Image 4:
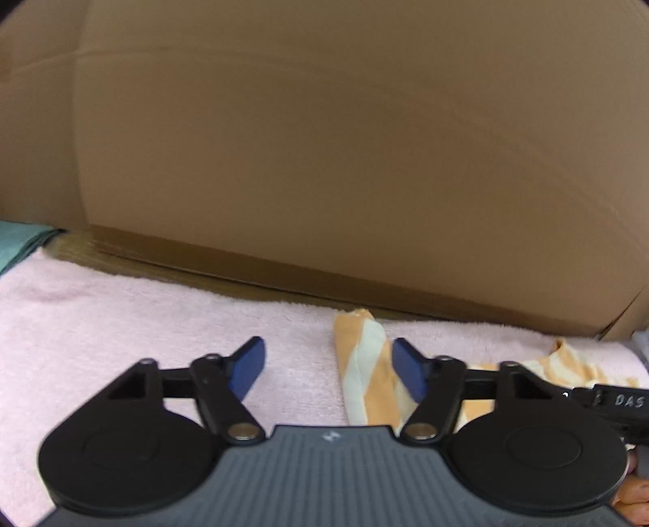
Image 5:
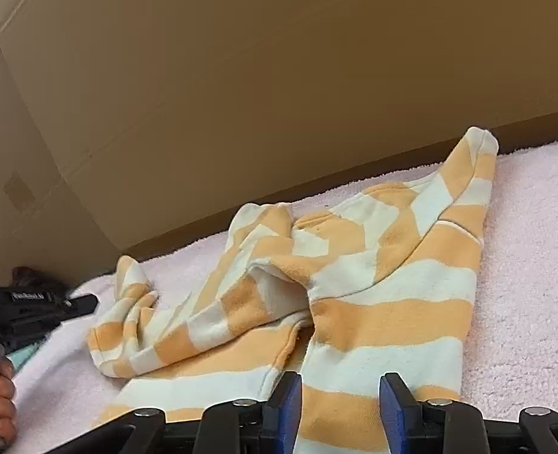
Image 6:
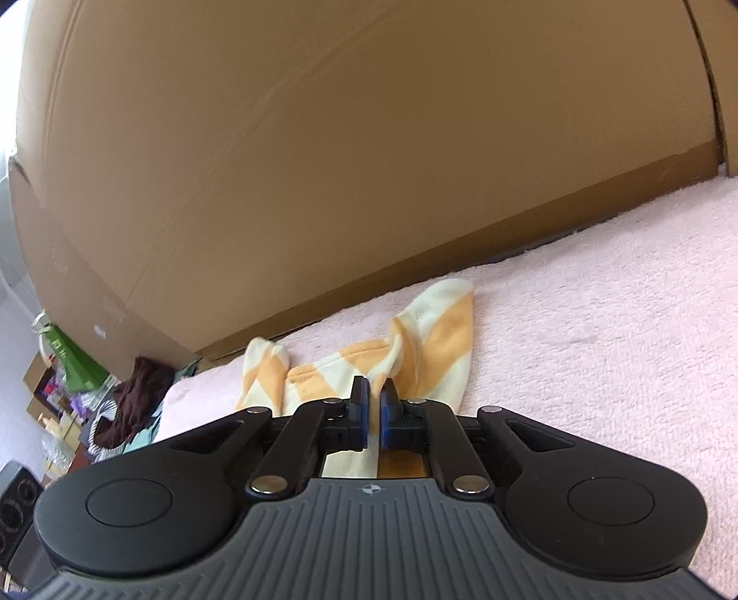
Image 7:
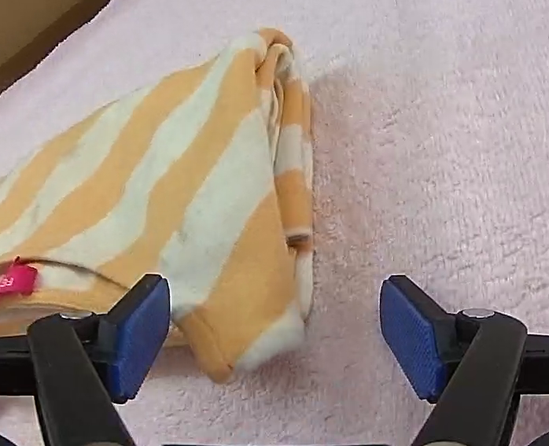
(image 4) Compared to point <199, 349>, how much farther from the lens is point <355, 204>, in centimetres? About 3.6 cm
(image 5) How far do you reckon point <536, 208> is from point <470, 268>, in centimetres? About 7.6 cm
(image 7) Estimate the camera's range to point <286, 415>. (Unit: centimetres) About 19.2 cm
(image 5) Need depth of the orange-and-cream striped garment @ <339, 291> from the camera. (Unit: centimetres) About 19.8 cm
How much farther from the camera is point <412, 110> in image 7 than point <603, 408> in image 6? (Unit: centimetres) 12.7 cm
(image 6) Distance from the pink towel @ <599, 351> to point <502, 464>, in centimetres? About 8.2 cm
